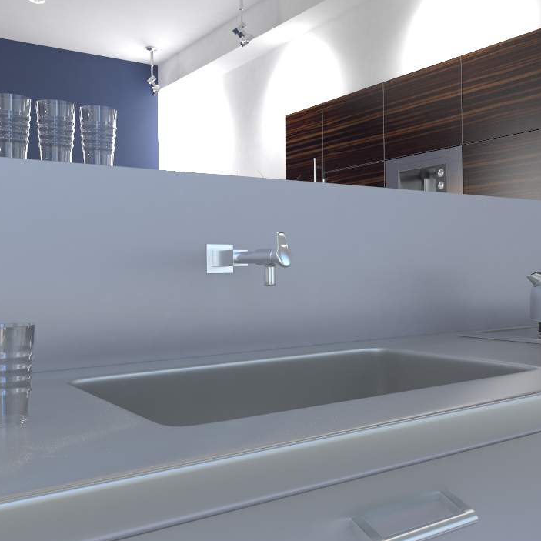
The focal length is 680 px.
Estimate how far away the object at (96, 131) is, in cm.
137.4
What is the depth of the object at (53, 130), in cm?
132.5
